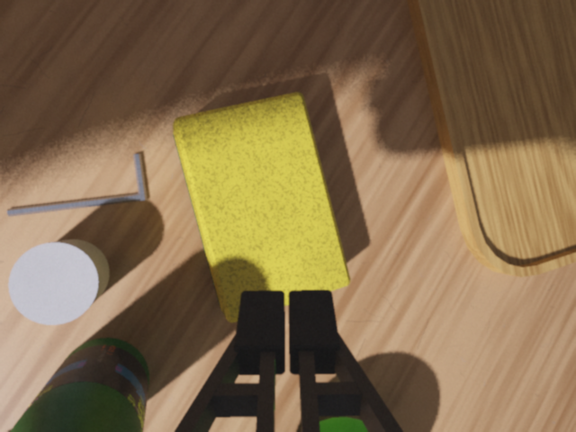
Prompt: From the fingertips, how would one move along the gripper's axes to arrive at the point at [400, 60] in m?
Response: 0.067 m right, 0.025 m up and 0.195 m forward to get there.

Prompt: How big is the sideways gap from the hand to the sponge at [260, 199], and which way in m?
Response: About 0.012 m left.

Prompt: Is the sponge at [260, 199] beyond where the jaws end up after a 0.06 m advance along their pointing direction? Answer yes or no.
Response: yes

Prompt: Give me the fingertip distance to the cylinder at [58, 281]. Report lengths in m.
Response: It measures 0.126 m.

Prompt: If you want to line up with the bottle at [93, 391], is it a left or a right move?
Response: left

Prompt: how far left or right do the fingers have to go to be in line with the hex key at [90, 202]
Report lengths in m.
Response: Probably 0.094 m left.

